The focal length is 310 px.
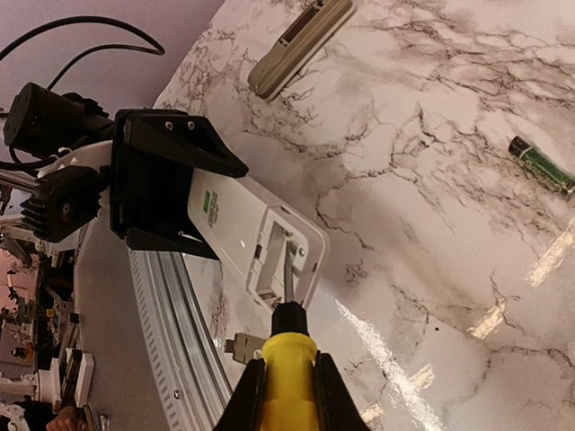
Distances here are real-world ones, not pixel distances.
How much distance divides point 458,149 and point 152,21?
0.642m

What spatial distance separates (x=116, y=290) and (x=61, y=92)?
452mm

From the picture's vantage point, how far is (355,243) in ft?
0.618

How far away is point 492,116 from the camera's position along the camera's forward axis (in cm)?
14.3

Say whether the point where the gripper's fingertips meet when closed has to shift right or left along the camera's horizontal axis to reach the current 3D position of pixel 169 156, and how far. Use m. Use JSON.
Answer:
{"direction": "left", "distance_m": 0.072}

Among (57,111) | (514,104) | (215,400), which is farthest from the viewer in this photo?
(215,400)

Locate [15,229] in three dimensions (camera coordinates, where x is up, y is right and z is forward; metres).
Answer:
(-0.069, -1.123, 0.981)

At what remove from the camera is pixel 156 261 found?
0.378 m

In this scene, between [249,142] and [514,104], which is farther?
[249,142]

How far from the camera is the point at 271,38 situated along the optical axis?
331 millimetres

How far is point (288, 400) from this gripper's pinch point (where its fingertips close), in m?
0.022

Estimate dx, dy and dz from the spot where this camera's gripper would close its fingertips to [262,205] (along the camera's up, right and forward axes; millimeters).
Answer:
(55, -11, 62)

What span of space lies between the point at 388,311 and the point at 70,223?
0.635ft

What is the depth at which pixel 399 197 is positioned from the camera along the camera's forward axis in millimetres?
175

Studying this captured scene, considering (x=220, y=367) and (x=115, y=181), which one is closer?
(x=115, y=181)

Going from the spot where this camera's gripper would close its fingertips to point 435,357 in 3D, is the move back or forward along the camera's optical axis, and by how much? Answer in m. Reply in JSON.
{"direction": "forward", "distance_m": 0.041}

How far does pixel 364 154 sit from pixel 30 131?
251mm

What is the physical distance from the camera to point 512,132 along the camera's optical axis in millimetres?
133

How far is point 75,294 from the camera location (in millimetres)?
730

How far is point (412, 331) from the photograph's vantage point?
0.485 ft

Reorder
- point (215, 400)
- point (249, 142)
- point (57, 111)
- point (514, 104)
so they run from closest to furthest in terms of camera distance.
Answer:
point (514, 104) → point (57, 111) → point (215, 400) → point (249, 142)

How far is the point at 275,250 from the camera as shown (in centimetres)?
15.5

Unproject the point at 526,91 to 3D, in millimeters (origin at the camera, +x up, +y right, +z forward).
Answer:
(70, 141, 129)

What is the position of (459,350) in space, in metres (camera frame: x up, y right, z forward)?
(-0.069, 0.090, 0.127)

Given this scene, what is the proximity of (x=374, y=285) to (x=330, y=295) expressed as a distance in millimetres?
32

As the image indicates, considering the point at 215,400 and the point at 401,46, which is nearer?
the point at 401,46

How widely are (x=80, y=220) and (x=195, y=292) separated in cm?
15.5
